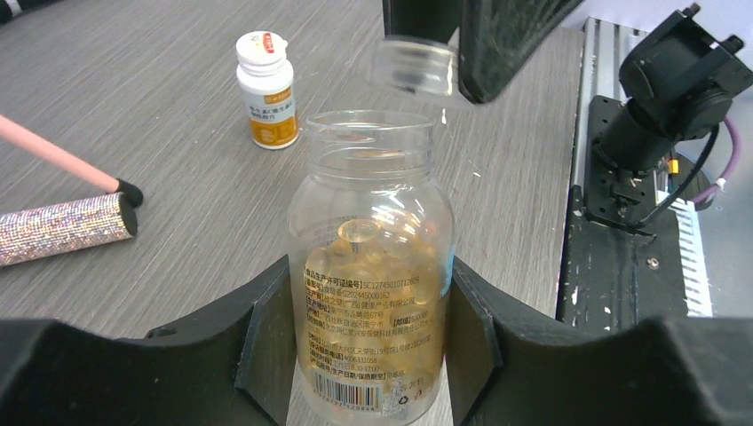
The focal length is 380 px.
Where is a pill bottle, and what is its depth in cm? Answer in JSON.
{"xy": [265, 68], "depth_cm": 32.2}
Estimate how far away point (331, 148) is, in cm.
9.1
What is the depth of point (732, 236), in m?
0.388
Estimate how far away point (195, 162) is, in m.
0.379
